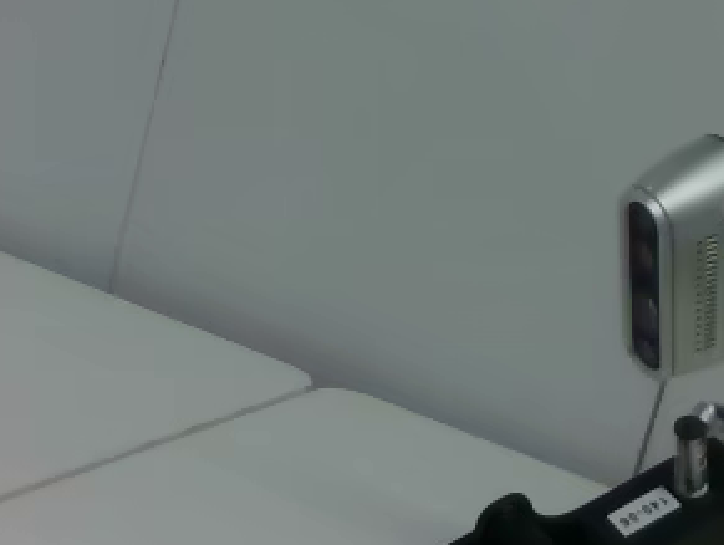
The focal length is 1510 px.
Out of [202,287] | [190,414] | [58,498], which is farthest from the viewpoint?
[202,287]

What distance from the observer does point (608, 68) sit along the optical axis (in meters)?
0.881

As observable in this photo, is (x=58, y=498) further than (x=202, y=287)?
No

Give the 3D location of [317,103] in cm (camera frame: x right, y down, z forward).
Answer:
(-2.8, -10.7, 95.1)

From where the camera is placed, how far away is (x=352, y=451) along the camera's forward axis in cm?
84.1

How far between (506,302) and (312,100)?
175mm

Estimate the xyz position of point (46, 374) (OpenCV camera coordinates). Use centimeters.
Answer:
(-17.2, 5.6, 82.0)

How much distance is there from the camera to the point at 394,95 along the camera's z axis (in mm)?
931

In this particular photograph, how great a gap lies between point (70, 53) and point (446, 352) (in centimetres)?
32.4

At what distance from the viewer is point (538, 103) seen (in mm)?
899

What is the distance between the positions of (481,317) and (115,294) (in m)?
0.254

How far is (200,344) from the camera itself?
0.956 metres

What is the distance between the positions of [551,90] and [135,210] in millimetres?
293

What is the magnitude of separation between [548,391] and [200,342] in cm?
21.9

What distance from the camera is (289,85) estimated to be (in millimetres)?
957

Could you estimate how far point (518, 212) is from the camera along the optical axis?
91.2 cm

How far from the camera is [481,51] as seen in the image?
2.977 feet

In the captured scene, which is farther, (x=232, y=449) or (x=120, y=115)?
(x=120, y=115)

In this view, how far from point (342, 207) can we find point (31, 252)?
23.5 centimetres

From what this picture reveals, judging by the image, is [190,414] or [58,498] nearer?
[58,498]

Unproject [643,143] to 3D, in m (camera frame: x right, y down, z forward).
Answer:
(0.160, -0.075, 0.879)

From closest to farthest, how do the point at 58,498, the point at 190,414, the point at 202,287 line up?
the point at 58,498
the point at 190,414
the point at 202,287

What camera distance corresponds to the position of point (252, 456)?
78.6cm
